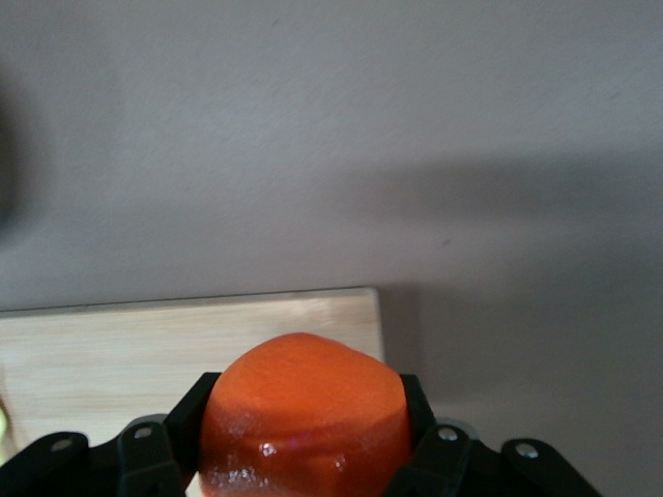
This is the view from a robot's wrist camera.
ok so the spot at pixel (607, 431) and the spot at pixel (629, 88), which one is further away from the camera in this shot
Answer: the spot at pixel (607, 431)
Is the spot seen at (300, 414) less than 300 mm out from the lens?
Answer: yes
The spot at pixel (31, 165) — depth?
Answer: 242 mm
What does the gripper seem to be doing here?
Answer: Holding a rounded object
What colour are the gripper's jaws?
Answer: The gripper's jaws are black.
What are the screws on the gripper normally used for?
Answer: Screws are normally used to fasten parts together.
